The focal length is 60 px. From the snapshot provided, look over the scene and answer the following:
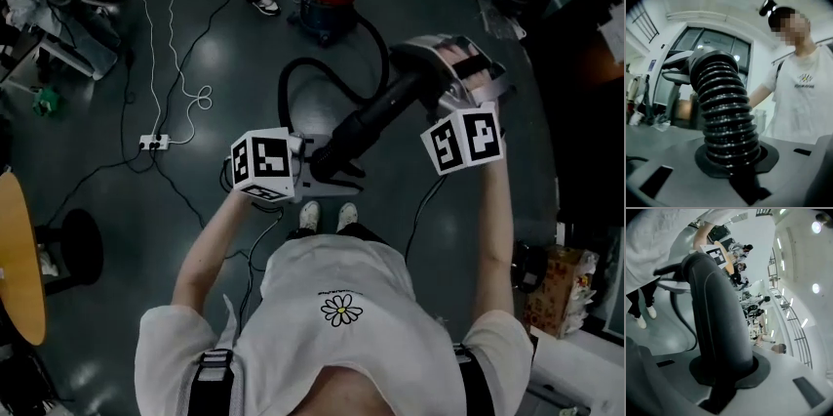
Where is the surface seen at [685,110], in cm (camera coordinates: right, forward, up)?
(-161.0, 197.1, -24.3)

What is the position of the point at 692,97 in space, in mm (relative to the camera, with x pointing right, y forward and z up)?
(-1337, 2031, 217)

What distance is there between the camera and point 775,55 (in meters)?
2.464

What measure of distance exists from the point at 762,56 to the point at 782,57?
116.1 cm

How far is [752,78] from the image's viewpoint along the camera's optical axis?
2365 millimetres

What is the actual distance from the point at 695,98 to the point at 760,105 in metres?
2.646

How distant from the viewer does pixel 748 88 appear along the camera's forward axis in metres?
2.469

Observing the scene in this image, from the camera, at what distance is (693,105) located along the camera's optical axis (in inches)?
81.07

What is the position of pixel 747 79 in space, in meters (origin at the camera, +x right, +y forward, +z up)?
(0.819, 2.633, 1.119)

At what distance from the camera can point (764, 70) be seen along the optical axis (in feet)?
8.349

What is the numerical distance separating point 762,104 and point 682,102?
10.548 ft

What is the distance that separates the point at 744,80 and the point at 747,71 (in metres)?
0.449

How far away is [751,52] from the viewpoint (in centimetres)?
248.2

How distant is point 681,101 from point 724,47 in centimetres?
301.8

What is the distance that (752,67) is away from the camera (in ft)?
7.686

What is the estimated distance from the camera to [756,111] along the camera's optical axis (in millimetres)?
2445

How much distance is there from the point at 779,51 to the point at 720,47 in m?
3.353

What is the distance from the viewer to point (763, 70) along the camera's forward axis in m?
2.524
